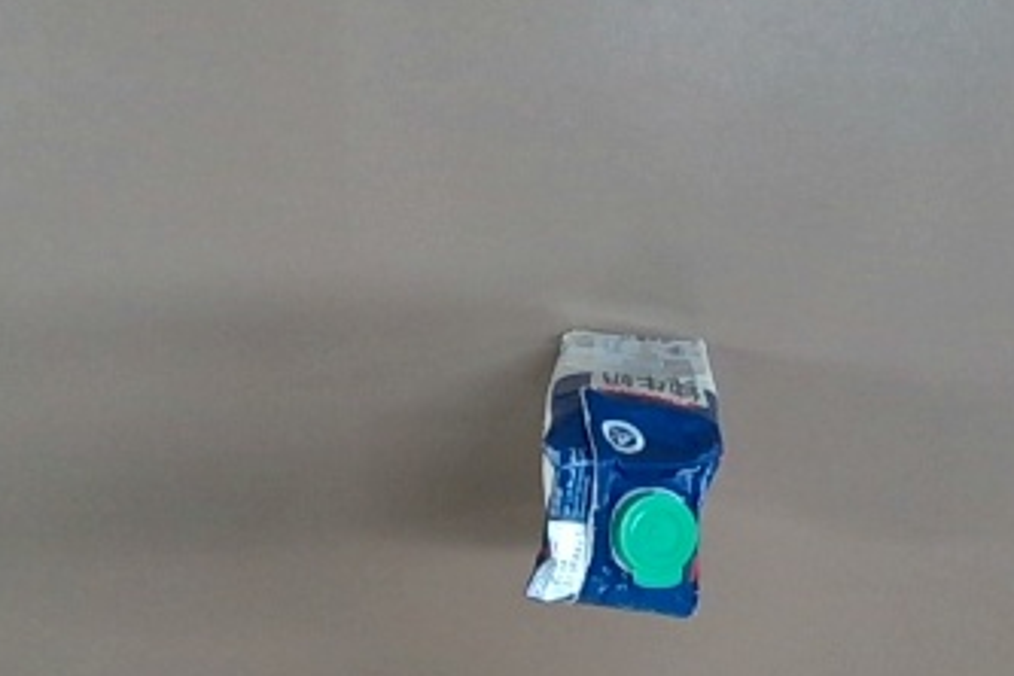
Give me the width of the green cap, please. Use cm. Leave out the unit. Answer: 3.2
